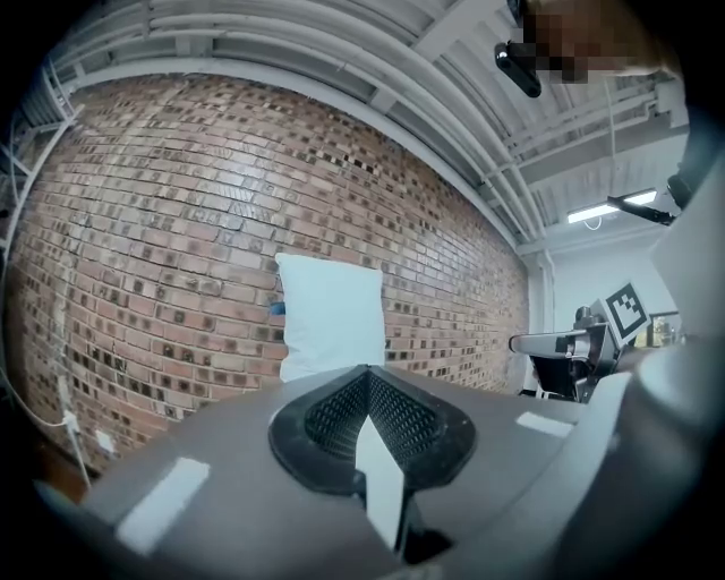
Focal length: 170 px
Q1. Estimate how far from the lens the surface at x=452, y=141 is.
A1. 98 cm.

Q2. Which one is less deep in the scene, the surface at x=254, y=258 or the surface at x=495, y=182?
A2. The surface at x=254, y=258.

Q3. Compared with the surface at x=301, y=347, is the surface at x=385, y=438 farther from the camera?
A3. No.

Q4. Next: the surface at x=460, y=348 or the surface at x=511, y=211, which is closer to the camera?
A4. The surface at x=460, y=348.

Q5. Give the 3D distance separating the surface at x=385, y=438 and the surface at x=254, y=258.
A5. 64 cm.

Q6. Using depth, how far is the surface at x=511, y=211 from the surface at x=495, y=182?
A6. 55 cm.

